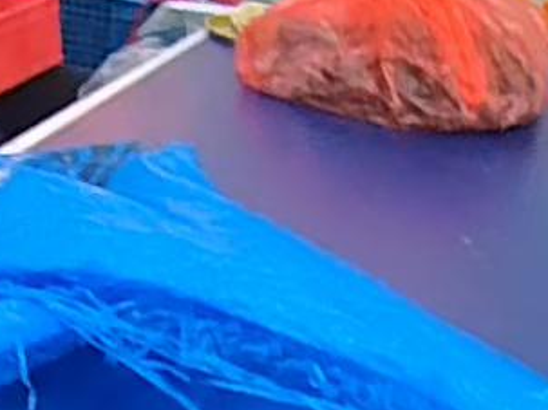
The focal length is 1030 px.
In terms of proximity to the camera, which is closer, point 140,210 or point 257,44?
point 140,210

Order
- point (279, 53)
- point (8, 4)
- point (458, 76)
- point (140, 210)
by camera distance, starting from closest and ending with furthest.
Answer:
point (140, 210)
point (458, 76)
point (279, 53)
point (8, 4)

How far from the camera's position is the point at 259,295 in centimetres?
47.0

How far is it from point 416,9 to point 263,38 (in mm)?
186

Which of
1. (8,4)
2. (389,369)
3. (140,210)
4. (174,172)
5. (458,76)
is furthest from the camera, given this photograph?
(8,4)

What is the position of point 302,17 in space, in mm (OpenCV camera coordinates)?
(33, -215, 1174)

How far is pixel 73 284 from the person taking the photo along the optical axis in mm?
527

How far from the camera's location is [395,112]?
112.3 cm

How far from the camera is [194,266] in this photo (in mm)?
496

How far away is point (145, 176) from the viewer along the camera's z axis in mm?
729

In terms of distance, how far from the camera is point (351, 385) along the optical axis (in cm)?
45.6

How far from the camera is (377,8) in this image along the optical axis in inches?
44.82

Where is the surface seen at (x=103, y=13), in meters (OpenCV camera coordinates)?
(-0.269, -0.304, 1.628)

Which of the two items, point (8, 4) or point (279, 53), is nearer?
point (279, 53)

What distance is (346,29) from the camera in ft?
3.760

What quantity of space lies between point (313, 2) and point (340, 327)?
780mm

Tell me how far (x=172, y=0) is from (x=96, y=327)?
3.865 ft

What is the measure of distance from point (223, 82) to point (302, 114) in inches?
4.05

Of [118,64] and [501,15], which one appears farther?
[118,64]

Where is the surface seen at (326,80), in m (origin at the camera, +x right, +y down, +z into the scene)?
(0.059, -0.140, 1.151)

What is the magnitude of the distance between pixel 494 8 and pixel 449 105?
0.133 m

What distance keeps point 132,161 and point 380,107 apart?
437 mm

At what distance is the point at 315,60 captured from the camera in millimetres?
1156
